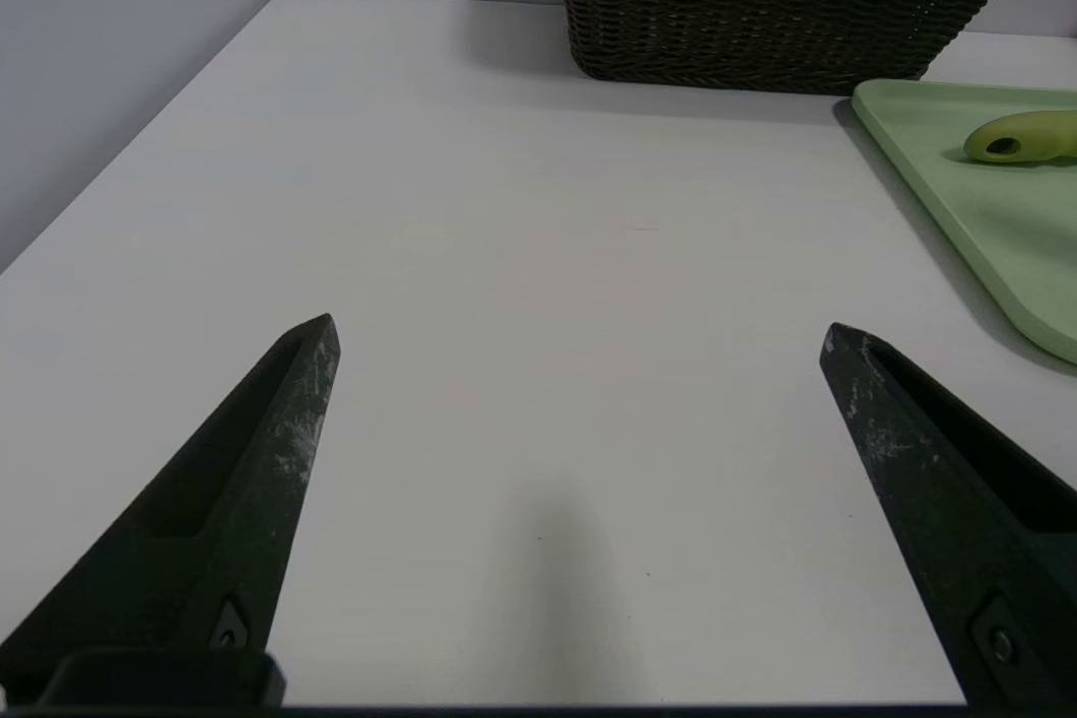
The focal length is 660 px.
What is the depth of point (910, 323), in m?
0.273
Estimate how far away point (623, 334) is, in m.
0.260
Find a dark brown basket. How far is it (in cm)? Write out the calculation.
Location: (772, 33)
Edges: (568, 41), (950, 41)
Size in the image = 950 - 568 = 382 px
Actual size: about 24.1 cm
Distance = focal length * actual size / size in the image = 660 * 24.1 / 382 = 41.6 cm
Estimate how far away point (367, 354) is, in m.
0.245
